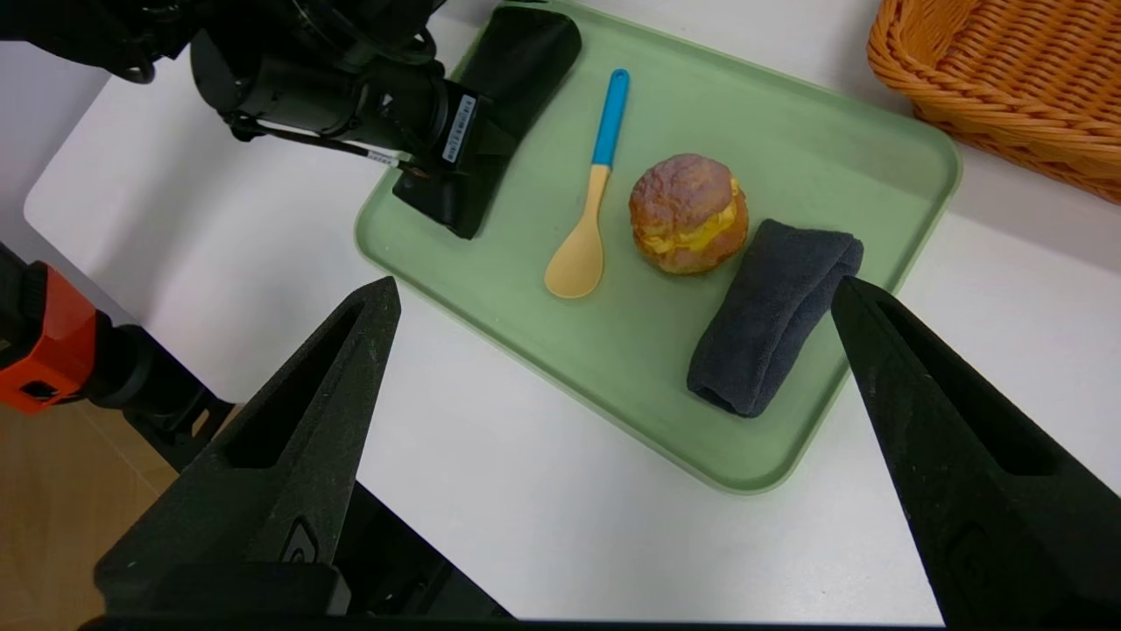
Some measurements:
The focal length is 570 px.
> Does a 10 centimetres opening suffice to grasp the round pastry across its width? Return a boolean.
true
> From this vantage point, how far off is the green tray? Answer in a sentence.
From where the picture was taken, the green tray is about 38.3 centimetres away.
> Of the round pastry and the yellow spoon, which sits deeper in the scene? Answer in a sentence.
Between the round pastry and the yellow spoon, the one lying at greater depth is the yellow spoon.
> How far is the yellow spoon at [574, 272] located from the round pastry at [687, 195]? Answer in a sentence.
The estimated distance from the round pastry at [687, 195] to the yellow spoon at [574, 272] is 10.4 centimetres.
